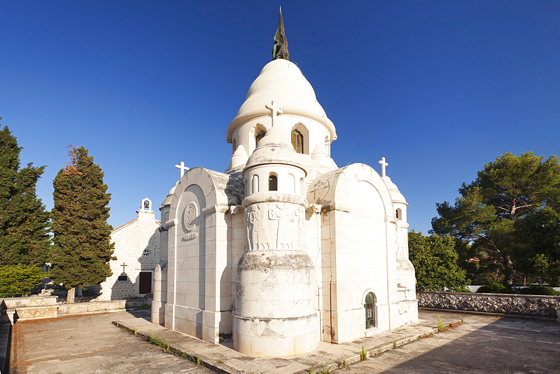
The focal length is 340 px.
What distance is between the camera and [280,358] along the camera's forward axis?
8.80m

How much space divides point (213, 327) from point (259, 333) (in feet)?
7.40

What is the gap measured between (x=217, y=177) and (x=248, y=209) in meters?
2.32

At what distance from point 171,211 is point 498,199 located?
26963mm

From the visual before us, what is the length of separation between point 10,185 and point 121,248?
8038 mm

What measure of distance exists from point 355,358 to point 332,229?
3.72m

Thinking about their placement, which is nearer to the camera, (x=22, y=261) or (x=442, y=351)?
(x=442, y=351)

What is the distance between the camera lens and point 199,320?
11.6 m

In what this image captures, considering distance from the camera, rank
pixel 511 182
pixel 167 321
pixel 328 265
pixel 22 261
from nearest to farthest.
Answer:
pixel 328 265
pixel 167 321
pixel 22 261
pixel 511 182

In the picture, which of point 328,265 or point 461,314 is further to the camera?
point 461,314

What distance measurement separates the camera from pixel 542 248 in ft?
61.3

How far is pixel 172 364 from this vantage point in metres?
9.02

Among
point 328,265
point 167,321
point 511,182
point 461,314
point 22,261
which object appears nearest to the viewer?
point 328,265

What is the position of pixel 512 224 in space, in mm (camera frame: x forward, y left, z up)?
(24234, -16416, -2673)

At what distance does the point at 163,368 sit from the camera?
342 inches

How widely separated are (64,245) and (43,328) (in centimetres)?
717

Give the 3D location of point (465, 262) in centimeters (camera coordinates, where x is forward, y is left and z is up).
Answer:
(2841, -1539, -629)

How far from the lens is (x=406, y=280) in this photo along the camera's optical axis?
48.5 ft

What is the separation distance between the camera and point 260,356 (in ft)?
29.4

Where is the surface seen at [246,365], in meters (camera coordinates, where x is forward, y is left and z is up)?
(8.29, 0.81, -4.33)

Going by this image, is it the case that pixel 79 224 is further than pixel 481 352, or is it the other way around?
pixel 79 224

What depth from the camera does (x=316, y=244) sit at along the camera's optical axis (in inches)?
441

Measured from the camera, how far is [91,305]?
1970 centimetres
